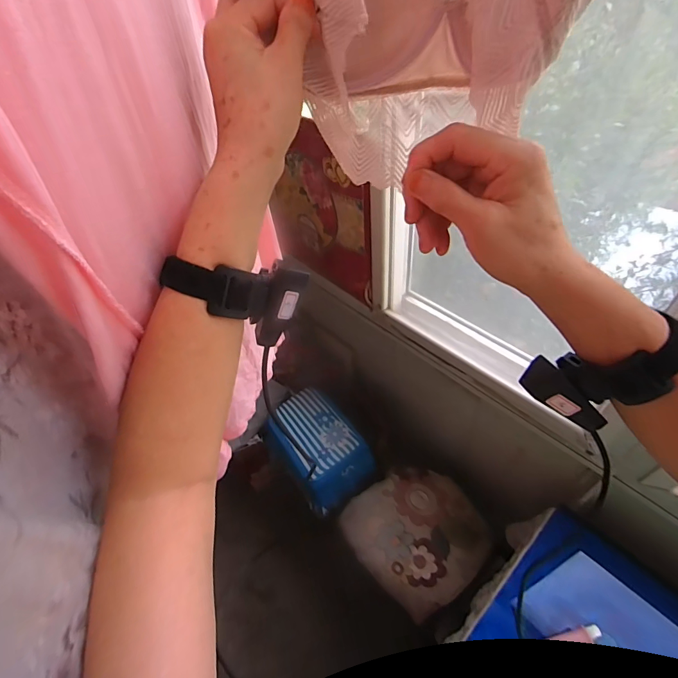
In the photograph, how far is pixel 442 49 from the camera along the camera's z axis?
278 mm

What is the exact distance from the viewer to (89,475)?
30.9cm

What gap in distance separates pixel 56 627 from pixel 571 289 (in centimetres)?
37.2

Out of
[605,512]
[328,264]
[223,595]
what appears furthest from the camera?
[223,595]

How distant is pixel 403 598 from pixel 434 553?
0.139 metres

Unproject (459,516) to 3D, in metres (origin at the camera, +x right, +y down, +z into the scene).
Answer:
(0.348, 0.513, 1.122)

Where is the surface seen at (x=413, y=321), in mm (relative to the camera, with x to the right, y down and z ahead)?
(196, -45, 1017)

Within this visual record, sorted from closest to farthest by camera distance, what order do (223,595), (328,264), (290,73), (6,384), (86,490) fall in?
1. (6,384)
2. (290,73)
3. (86,490)
4. (328,264)
5. (223,595)

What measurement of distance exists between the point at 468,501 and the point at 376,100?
115.0cm

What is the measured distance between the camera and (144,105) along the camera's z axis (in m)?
0.220

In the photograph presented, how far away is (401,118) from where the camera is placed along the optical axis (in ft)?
1.031

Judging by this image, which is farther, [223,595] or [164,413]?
[223,595]

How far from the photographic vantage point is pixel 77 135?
18.2 centimetres

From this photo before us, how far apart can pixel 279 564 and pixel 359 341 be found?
88.9cm

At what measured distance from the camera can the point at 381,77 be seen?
299 millimetres

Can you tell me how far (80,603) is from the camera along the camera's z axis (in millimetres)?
241

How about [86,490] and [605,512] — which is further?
[605,512]

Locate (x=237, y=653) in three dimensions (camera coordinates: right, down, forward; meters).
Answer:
(-0.339, 1.053, 1.302)

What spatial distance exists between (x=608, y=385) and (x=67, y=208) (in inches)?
14.03

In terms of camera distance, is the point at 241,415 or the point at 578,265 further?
the point at 241,415

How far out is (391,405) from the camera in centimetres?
136.7

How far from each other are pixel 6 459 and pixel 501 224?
328 millimetres

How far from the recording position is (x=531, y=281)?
260 millimetres
